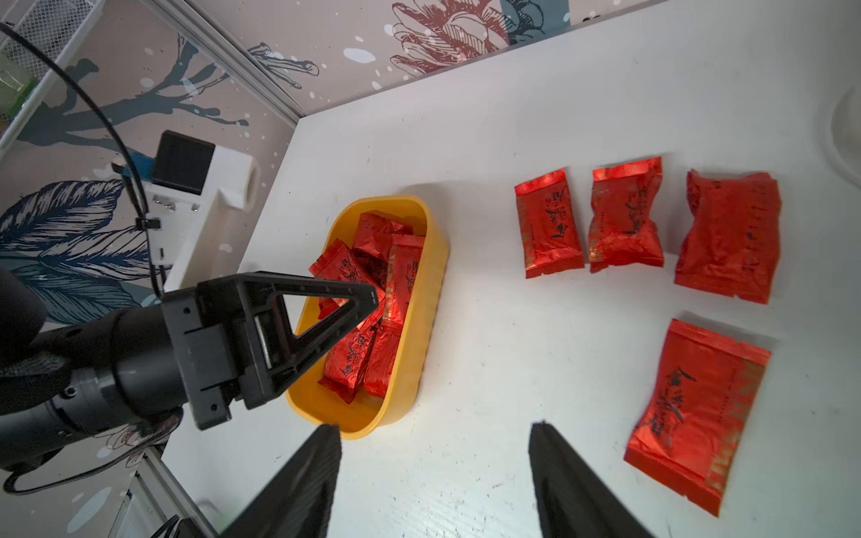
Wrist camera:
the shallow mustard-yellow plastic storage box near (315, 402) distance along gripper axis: 181 millimeters.
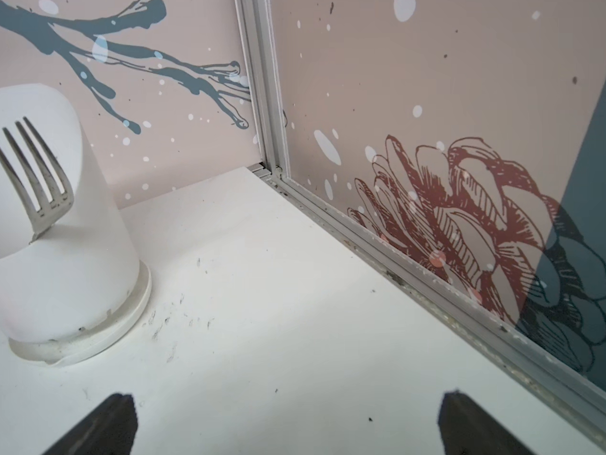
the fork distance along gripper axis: 104 millimeters.
